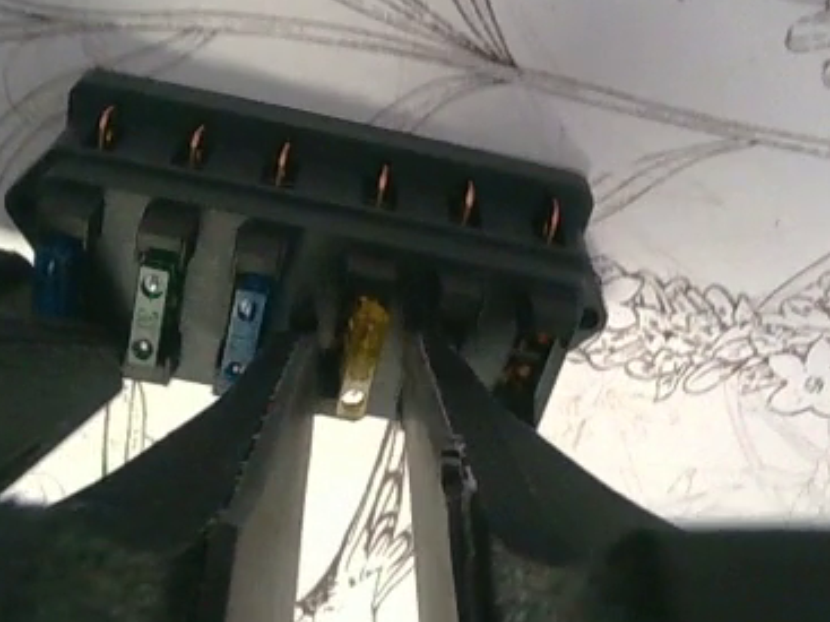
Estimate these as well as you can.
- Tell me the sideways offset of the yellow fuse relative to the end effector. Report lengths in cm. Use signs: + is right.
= 0.5
